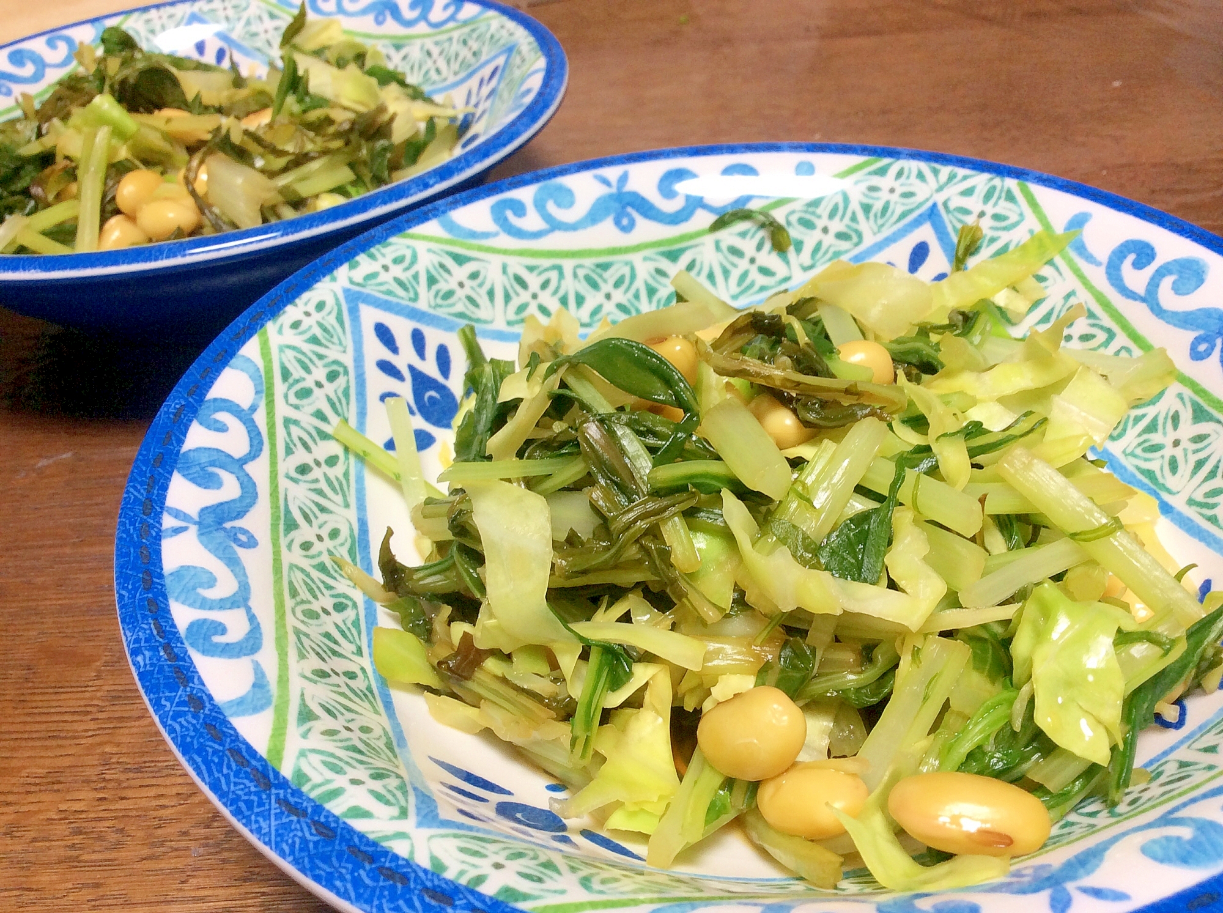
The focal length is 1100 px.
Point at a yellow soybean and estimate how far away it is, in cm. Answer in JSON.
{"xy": [752, 733], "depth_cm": 13.6}
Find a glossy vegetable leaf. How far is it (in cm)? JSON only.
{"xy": [1072, 671], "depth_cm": 13.9}
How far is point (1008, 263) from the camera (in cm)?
20.1
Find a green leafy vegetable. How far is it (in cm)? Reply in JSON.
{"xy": [635, 371], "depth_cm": 16.5}
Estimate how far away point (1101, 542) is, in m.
0.150
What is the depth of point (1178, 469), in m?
0.182
